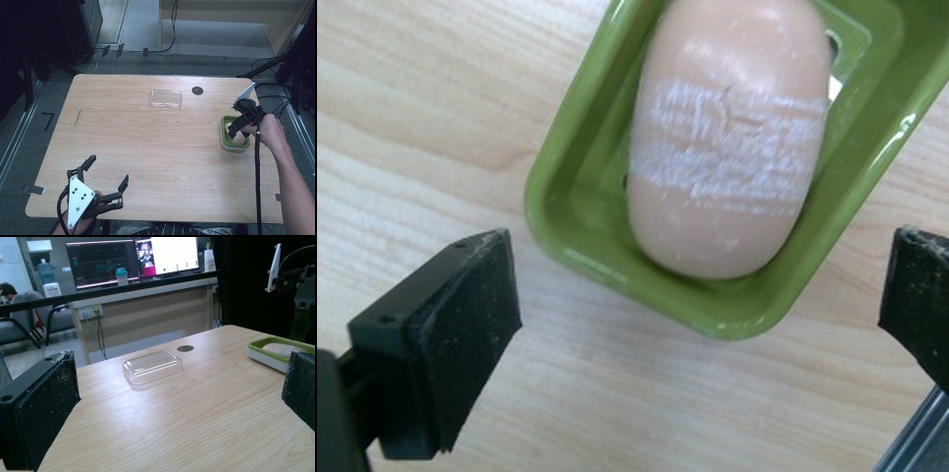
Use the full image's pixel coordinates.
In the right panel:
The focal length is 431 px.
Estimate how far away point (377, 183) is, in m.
0.163
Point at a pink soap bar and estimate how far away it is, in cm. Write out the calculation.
Position in the image: (727, 138)
Opposite edges: (632, 129), (821, 145)
Span in pixels = √((821 - 632)² + (145 - 129)²) = 190 px
True span ≈ 5.2 cm
Distance from the camera = focal length × true span / span in pixels = 431 × 5.2 / 190 = 11.8 cm
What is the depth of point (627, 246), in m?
0.149
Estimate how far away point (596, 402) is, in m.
0.192
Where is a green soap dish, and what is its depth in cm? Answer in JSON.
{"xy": [584, 211], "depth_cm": 15.3}
